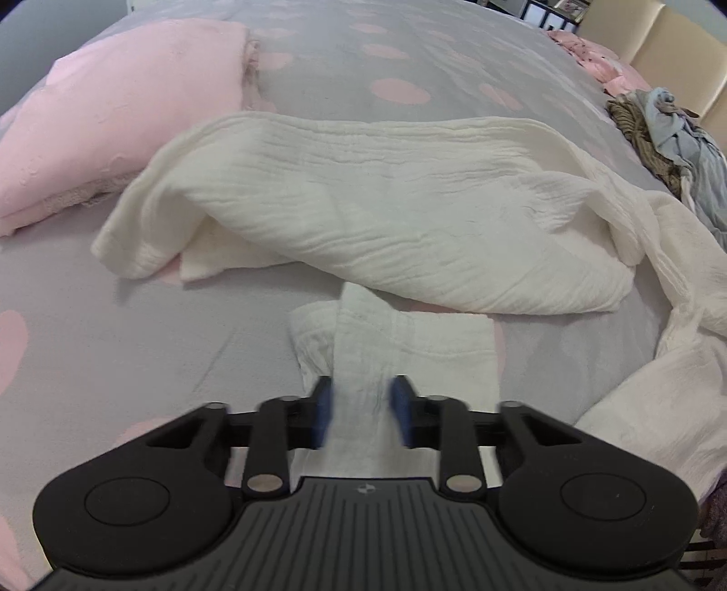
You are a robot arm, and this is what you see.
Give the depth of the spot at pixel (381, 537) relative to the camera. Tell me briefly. From the viewpoint of this photo, the spot at pixel (381, 537) is 4.7 centimetres away.
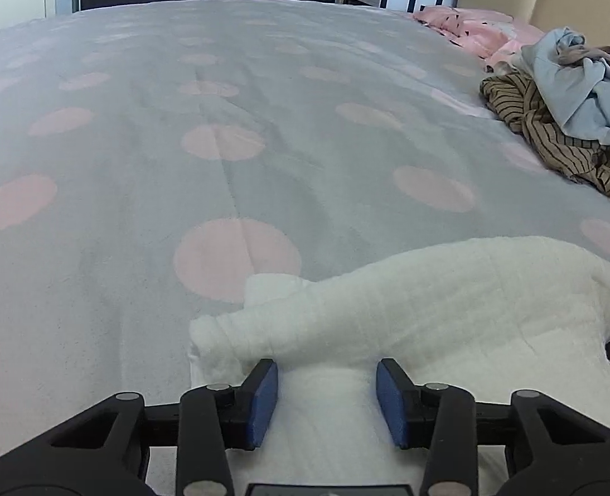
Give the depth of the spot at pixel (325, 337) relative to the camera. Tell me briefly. From the viewpoint of this photo, the spot at pixel (325, 337) is 14.6 centimetres away.
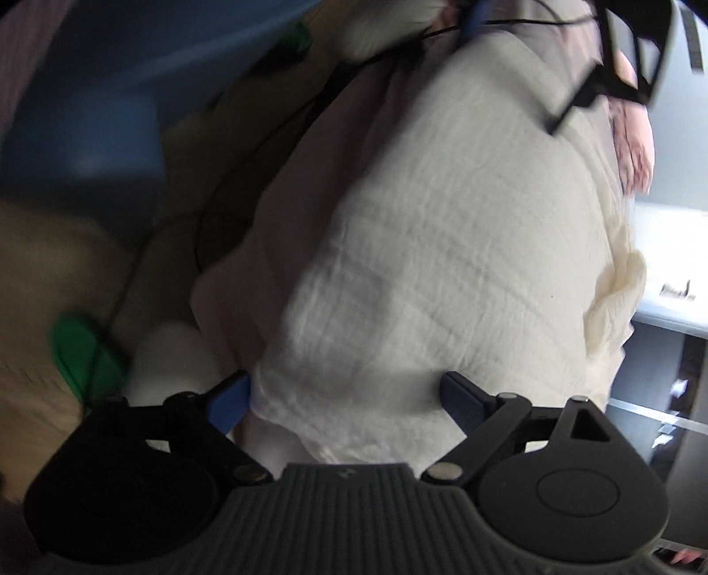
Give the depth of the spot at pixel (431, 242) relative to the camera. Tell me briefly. From the viewpoint of this photo, the spot at pixel (431, 242) is 14.5 centimetres away.
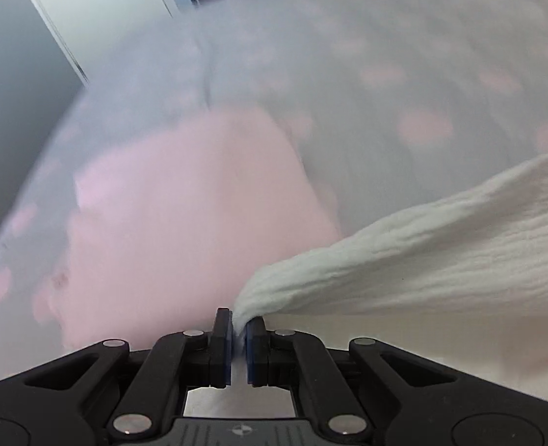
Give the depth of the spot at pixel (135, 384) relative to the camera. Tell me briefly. From the viewpoint of this photo, the spot at pixel (135, 384) is 7.0 centimetres away.
